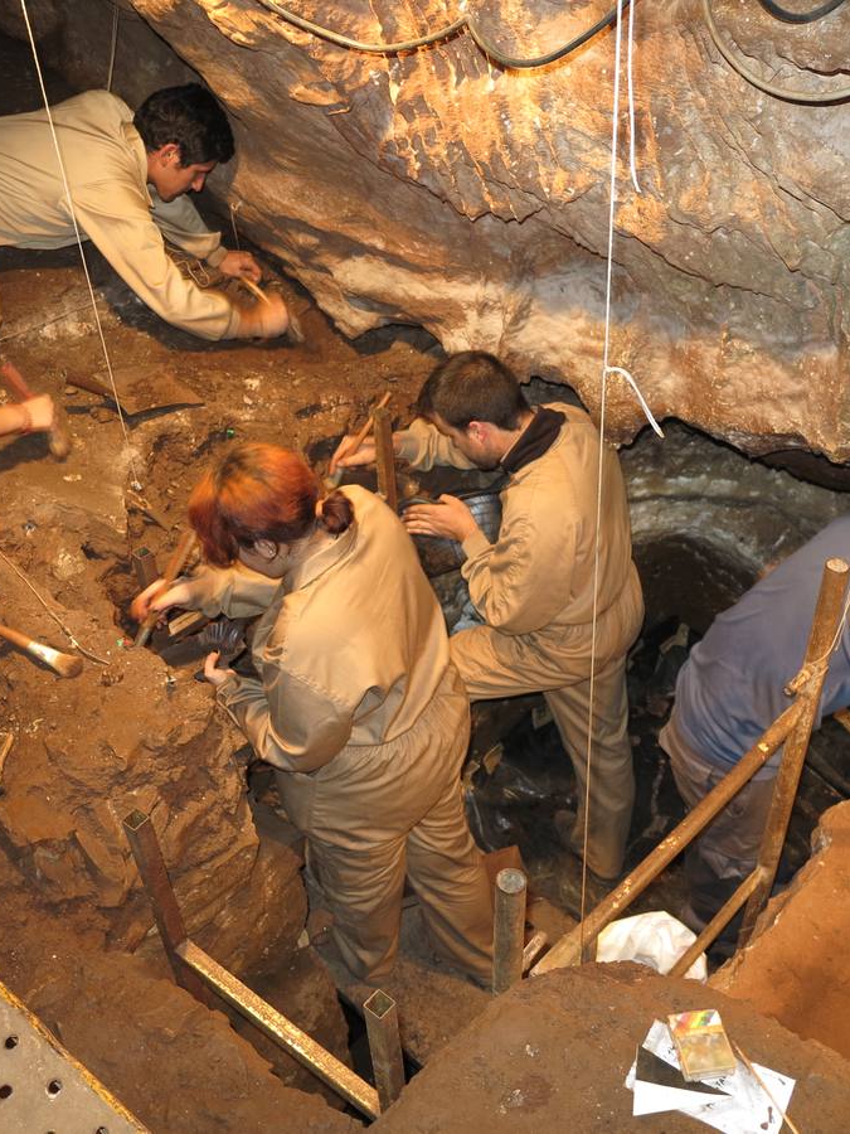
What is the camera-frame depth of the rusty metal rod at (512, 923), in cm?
273.7
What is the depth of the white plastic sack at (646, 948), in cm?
407.8
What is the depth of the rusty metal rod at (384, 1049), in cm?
265.2
